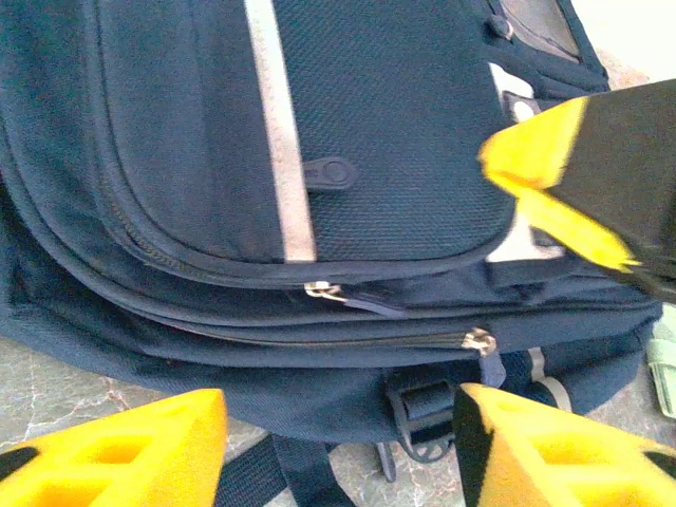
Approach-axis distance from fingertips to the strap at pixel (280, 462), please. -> 60 mm
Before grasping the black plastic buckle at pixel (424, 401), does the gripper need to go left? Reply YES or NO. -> NO
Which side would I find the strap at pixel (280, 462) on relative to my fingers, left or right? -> left
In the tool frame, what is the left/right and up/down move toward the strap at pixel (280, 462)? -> left: 26 mm and down: 97 mm
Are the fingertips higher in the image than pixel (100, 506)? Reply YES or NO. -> YES
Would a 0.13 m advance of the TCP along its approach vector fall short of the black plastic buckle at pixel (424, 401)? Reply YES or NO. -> NO
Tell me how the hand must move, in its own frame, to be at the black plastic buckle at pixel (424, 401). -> right: 36 mm, down: 60 mm and forward: 62 mm
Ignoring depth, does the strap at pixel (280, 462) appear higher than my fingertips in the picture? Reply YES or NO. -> NO
